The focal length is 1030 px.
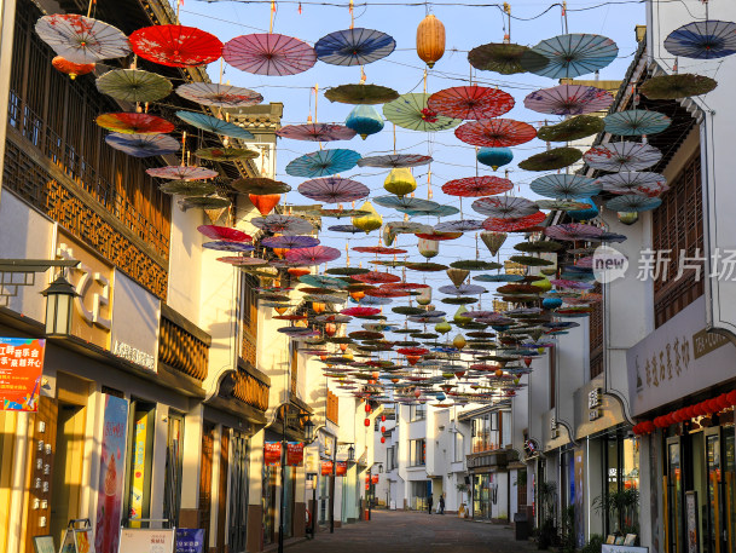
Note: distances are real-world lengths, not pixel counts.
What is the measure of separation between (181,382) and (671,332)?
9856 mm

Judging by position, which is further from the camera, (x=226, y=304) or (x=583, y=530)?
(x=583, y=530)

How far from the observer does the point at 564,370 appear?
34.1 m

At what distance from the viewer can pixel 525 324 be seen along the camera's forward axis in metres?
25.2

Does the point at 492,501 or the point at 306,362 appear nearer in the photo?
the point at 306,362

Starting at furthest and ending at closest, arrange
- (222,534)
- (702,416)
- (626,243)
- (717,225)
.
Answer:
1. (222,534)
2. (626,243)
3. (702,416)
4. (717,225)

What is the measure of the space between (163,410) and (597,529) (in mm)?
15327

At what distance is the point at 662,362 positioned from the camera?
19.5 metres

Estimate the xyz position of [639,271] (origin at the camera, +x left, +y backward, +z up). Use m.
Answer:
(-5.81, -21.90, 0.10)

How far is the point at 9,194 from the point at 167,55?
257cm

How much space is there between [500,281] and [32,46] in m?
10.8

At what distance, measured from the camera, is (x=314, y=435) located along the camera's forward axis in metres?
47.0

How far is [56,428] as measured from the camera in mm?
15335

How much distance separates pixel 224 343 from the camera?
24082 millimetres

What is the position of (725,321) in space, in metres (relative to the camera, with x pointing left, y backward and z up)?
(-4.88, -13.98, -0.61)

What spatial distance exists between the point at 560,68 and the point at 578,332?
2229cm

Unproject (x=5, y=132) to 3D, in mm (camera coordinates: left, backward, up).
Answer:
(3896, -11056, 1546)

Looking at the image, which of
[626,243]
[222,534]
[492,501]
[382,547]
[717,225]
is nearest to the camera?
[717,225]

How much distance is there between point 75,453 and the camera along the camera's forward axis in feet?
53.3

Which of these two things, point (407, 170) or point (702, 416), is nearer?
point (407, 170)

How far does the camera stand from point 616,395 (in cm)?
2334

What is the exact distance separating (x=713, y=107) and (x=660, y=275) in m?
6.83

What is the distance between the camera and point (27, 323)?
12.4m
